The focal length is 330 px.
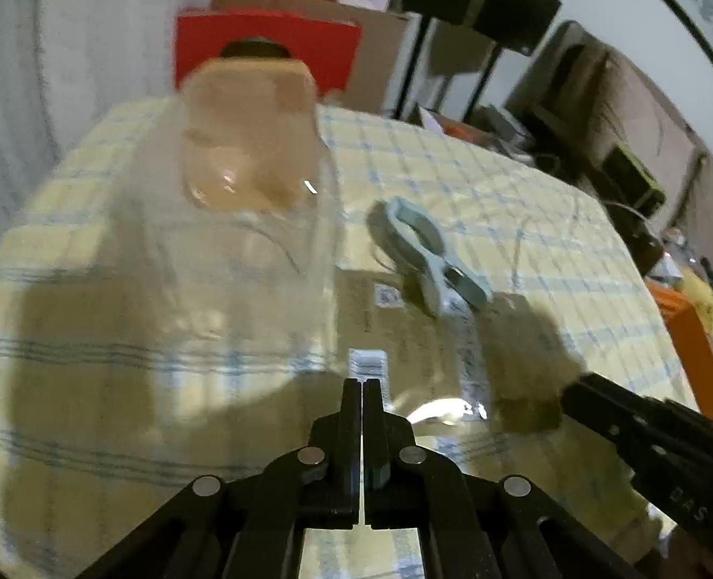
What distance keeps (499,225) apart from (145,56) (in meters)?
0.443

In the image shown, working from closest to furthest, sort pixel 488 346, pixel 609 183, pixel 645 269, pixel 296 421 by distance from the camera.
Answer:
pixel 296 421, pixel 488 346, pixel 645 269, pixel 609 183

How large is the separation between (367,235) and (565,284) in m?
0.160

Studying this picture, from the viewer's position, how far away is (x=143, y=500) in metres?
0.086

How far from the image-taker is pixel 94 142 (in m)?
0.199

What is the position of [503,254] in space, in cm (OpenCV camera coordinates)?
(10.3, -2.5, 21.9)

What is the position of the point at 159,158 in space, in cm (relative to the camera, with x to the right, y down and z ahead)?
(-14.2, -9.6, 19.8)

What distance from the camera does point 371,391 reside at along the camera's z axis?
0.363 feet

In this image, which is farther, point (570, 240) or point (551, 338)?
point (570, 240)

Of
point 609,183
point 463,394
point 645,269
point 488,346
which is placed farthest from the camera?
point 609,183

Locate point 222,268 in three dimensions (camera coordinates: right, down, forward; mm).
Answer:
(-66, -11, 157)

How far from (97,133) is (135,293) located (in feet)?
0.665

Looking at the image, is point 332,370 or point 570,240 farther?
point 570,240

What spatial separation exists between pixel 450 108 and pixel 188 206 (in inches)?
41.64

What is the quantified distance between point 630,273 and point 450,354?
274 mm

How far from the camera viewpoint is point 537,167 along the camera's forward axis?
28.70 inches

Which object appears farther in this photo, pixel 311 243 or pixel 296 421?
pixel 311 243

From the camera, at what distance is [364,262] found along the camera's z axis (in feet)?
0.594

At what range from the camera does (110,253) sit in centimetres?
14.5

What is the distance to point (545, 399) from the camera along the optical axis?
6.07 inches

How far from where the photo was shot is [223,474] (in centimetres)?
10.2

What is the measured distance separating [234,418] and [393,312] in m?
0.090

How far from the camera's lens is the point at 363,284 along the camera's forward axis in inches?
6.76
